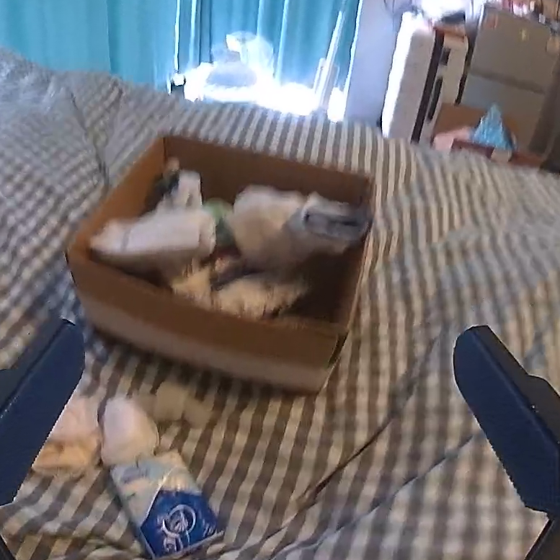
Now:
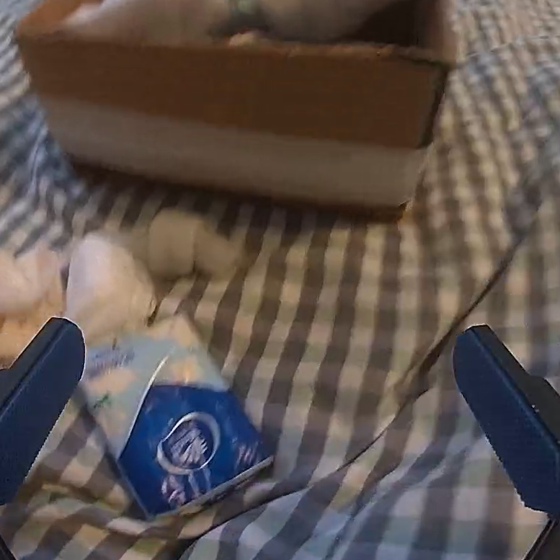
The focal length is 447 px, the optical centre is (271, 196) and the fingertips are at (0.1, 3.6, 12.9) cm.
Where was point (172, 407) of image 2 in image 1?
[170, 501]
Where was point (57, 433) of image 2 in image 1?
[99, 510]
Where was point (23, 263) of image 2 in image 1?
[76, 410]
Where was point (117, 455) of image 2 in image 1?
[138, 525]
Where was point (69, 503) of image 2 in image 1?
[108, 550]
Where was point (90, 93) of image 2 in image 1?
[119, 306]
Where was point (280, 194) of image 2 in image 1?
[238, 376]
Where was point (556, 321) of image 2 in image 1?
[398, 476]
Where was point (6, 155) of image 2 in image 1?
[44, 312]
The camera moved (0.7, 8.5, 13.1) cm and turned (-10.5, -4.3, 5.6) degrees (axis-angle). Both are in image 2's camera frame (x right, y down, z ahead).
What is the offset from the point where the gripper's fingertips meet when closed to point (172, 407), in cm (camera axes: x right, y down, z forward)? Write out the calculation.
In image 1: (170, 501)
Lens distortion: too large to triangulate
Depth ≈ 14.8 cm
Right of the camera ≈ -3.6 cm
Down from the camera ≈ 7.7 cm
Offset = (right, down, depth) - fingertips = (-3.6, 7.7, 14.8) - (0.1, 3.6, 12.9) = (-3.7, 4.1, 1.9) cm
Between the fingers? no
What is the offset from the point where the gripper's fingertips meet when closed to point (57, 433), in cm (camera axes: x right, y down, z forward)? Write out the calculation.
In image 1: (99, 510)
Lens distortion: too large to triangulate
Depth ≈ 14.3 cm
Right of the camera ≈ -8.5 cm
Down from the camera ≈ 9.4 cm
Offset = (right, down, depth) - fingertips = (-8.5, 9.4, 14.3) - (0.1, 3.6, 12.9) = (-8.6, 5.8, 1.4) cm
Between the fingers? no
